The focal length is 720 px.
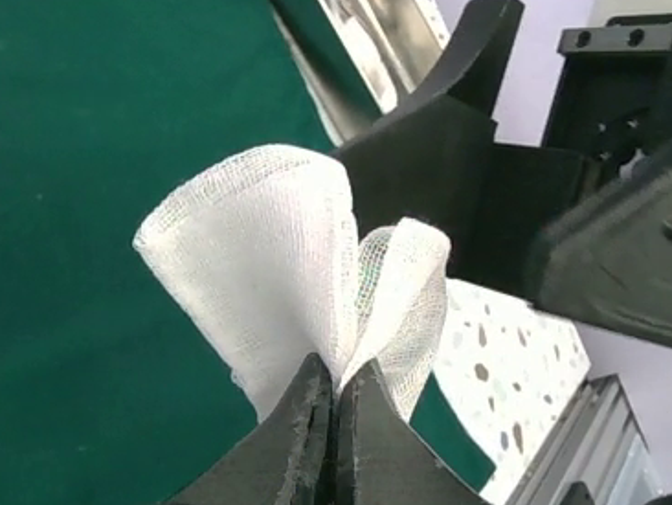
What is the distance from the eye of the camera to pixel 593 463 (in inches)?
26.91

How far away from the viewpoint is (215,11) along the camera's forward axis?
1.532ft

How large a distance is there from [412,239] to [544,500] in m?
0.512

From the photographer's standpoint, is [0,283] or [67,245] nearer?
[0,283]

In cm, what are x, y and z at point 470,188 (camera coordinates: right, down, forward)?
(4.6, -2.2, 24.1)

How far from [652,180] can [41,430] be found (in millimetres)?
257

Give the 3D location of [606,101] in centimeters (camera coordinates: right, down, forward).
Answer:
(9.1, -5.1, 23.4)

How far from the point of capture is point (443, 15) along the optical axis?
2.614 ft

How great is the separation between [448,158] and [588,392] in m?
0.599

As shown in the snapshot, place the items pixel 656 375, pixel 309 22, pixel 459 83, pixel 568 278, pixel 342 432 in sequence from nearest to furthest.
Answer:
pixel 342 432 → pixel 568 278 → pixel 459 83 → pixel 309 22 → pixel 656 375

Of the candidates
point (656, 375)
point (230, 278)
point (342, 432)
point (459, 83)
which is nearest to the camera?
point (342, 432)

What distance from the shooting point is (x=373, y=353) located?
13.6 cm

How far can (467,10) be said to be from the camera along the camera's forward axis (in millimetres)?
255

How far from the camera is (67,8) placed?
1.238ft

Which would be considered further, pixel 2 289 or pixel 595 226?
pixel 2 289

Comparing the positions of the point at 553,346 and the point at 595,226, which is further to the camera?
the point at 553,346

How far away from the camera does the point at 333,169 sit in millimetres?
148

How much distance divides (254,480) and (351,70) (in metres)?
0.451

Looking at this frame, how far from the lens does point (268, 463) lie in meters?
0.089

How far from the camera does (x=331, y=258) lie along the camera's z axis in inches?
5.52

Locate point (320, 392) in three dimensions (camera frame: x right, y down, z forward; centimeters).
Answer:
(-0.2, 2.3, 11.8)

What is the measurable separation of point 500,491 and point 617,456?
254 mm

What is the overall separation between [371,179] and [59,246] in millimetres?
180
